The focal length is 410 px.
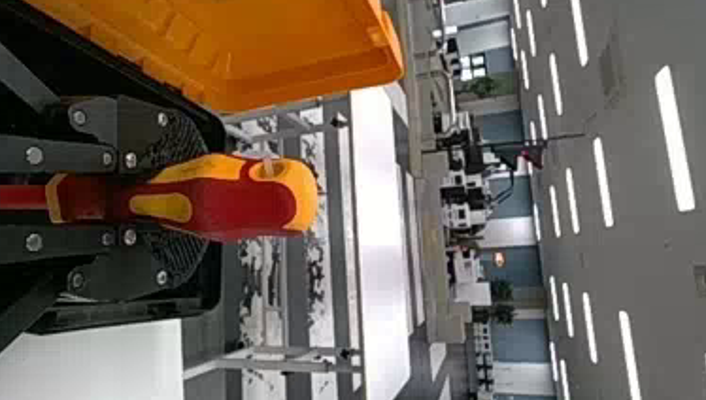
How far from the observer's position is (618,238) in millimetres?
5538

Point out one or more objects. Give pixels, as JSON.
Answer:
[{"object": "screwdriver", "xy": [223, 200]}]

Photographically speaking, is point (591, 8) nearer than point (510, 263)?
Yes

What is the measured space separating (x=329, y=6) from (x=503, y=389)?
14.357 meters

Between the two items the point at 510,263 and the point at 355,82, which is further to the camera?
the point at 510,263

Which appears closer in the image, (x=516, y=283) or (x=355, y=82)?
(x=355, y=82)

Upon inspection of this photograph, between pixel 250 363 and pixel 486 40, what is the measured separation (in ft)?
39.943

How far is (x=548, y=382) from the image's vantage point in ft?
40.091

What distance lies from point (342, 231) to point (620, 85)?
154.51 inches

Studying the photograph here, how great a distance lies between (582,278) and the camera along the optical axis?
789.8cm

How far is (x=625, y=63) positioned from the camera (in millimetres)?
4629

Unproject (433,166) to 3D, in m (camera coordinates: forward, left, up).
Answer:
(6.873, -1.328, 0.552)

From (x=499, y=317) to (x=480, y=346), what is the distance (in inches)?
43.10

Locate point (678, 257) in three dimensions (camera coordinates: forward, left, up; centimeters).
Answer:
(380.2, -296.8, -52.6)

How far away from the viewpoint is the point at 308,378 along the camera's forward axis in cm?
246.9

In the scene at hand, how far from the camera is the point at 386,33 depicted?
0.286 meters

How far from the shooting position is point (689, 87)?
333.6cm

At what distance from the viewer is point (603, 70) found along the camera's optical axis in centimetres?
539.4
